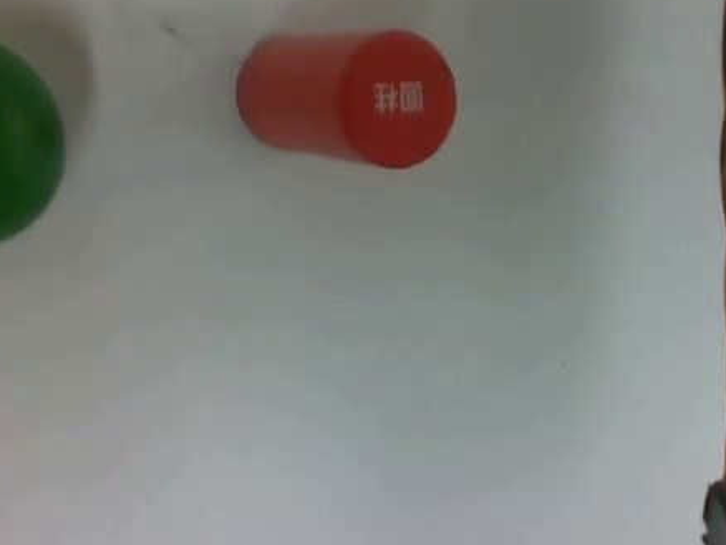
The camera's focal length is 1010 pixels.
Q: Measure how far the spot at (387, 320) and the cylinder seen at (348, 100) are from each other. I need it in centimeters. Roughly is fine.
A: Approx. 9 centimetres.
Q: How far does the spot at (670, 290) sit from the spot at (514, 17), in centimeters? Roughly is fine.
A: Approx. 11 centimetres.
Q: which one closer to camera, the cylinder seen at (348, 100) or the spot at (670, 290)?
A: The cylinder seen at (348, 100).
